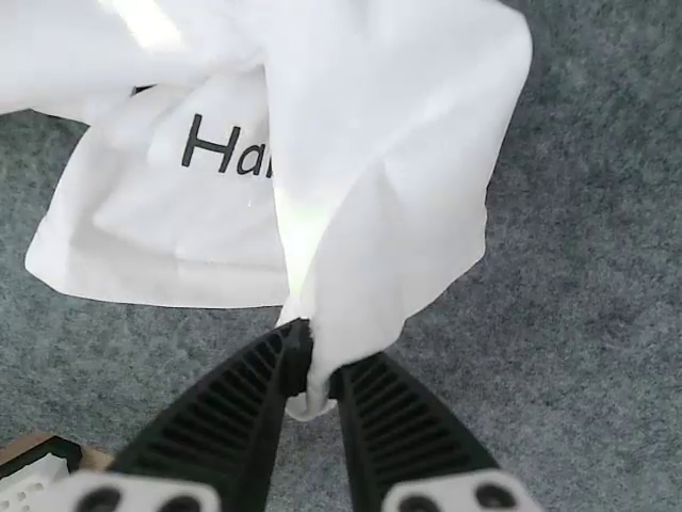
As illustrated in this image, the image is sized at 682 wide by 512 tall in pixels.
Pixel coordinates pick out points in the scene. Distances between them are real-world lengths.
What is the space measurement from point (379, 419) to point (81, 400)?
203 mm

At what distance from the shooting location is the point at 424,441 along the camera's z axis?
3.55 inches

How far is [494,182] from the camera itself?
20.7cm

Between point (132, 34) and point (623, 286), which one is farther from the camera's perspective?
point (623, 286)

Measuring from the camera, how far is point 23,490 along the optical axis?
237 millimetres

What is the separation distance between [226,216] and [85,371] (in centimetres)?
12.4

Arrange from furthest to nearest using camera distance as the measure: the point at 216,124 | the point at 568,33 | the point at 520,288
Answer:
the point at 520,288 > the point at 568,33 > the point at 216,124

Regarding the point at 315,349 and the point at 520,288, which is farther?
the point at 520,288

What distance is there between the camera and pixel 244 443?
0.09m

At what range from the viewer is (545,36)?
187 mm

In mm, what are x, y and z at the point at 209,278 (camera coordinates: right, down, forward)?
(-58, 9, 198)

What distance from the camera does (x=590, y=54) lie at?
190 mm

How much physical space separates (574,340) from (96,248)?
21.7 cm

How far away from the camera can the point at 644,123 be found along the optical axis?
0.658 feet

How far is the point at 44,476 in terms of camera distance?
9.39 inches

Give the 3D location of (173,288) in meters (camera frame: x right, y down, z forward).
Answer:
(-0.072, 0.013, 0.194)

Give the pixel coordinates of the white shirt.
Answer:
(352, 160)

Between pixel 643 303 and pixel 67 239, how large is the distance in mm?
250
